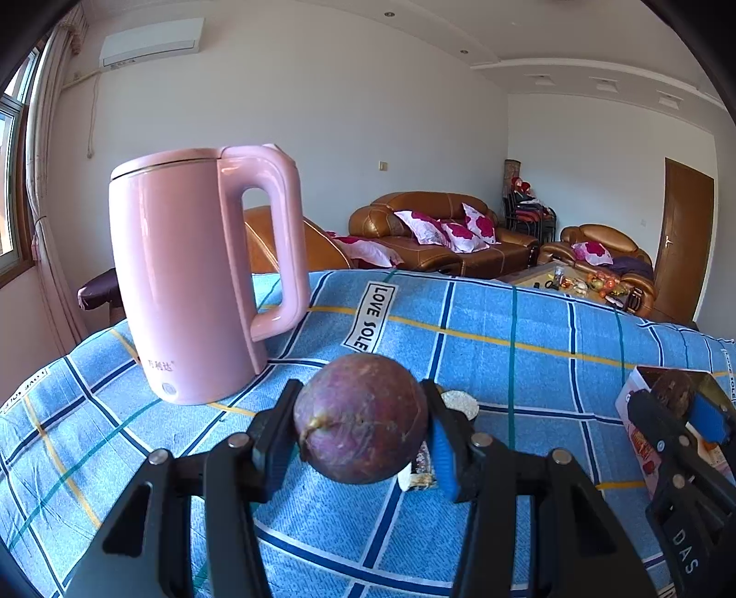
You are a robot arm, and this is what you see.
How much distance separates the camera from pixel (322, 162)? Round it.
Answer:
2.1 m, roughly.
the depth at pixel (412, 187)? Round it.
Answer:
2.7 m from the camera.
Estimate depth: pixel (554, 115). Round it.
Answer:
Roughly 2.6 m.
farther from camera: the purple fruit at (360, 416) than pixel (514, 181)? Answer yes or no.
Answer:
no
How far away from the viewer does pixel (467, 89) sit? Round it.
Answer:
It's roughly 2.6 m from the lens.
